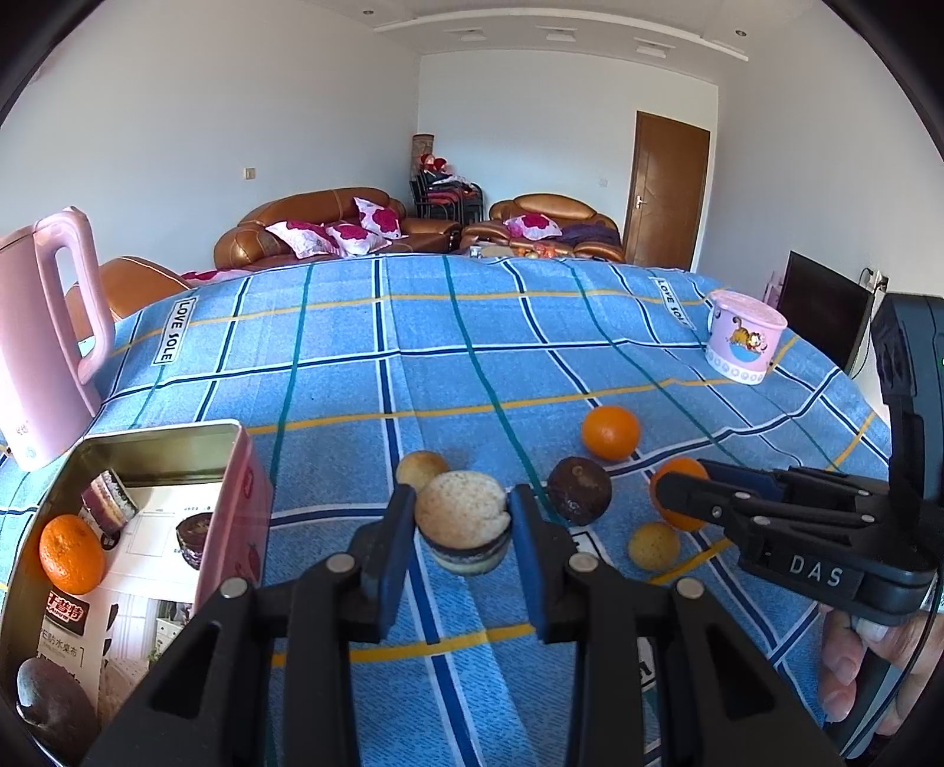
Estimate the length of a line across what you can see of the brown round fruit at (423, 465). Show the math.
Physical size ≈ 2.6 cm
Opposite edges: (400, 482), (439, 454)
Size in pixels = √((439 - 400)² + (482 - 454)²) = 48 px
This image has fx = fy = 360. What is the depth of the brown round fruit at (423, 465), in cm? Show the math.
Distance from the camera = focal length · physical size / size in pixels = 360 · 2.6 / 48 = 19.5 cm
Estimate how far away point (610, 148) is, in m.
3.008
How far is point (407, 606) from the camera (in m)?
0.138
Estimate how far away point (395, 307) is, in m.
0.341
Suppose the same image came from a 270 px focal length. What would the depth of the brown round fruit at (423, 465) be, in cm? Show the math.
Distance from the camera = focal length · physical size / size in pixels = 270 · 2.6 / 48 = 14.6 cm
